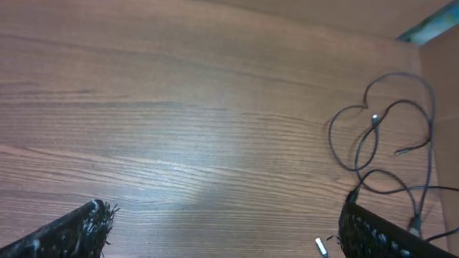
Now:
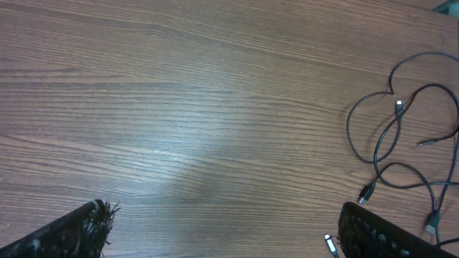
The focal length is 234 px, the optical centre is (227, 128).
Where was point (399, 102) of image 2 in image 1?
[375, 116]
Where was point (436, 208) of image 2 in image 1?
[417, 212]
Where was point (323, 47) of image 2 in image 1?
[304, 70]
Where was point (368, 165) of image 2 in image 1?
[352, 173]
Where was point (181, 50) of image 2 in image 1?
[181, 74]
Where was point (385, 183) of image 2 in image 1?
[368, 189]
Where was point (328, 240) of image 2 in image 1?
[319, 243]
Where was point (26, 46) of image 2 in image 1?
[49, 72]
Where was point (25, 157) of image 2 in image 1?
[41, 167]
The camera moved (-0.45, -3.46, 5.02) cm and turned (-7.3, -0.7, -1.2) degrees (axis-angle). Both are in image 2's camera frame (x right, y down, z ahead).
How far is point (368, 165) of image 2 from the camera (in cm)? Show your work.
Same point in image 1: (352, 173)
Lens distortion: small
Corrected for the turn = (352, 173) rotated by (7.3, 0.7, 1.2) degrees = (353, 145)
Shift in y = 145 - 165 = -20 px
Pixels from centre = 145 - 128 = 17 px
Depth = (focal length × move down - pixels from centre × move ahead) / shift = (234 × (-3.46) - 17 × 5.02) / (-20) = (-809.64 - 85.34) / (-20) = -894.98 / (-20) = 44.7 cm
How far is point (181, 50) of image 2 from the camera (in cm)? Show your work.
Same point in image 1: (181, 74)
Lens distortion: small
Corrected for the turn = (181, 74) rotated by (7.3, 0.7, 1.2) degrees = (184, 41)
Shift in y = 41 - 50 = -9 px, too small to triangulate
Depth by eye ≈ 41.6 cm
